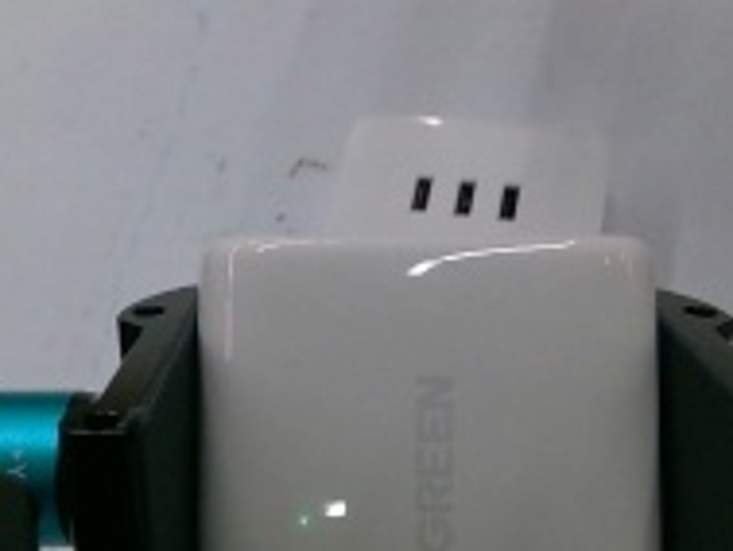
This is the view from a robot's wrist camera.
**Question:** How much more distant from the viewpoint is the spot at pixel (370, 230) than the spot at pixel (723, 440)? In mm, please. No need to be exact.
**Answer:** approximately 195 mm

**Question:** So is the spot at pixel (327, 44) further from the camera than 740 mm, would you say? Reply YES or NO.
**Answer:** NO

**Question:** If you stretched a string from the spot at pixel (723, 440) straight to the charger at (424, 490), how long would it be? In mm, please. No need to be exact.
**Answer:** approximately 29 mm

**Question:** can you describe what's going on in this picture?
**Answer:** a glossy white device with grey lettering sits between two black gripper jaws, with a paler piece sticking out beyond its top edge. the background is a light grey surface with a few dark marks, and part of a teal cylinder shows at the lower left.

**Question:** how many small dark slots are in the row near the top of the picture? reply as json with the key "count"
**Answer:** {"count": 3}

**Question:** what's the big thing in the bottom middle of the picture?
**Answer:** it looks like a white charger with rounded edges and faint grey lettering on it.

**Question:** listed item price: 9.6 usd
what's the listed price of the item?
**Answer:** the listed price is 9.6 usd.

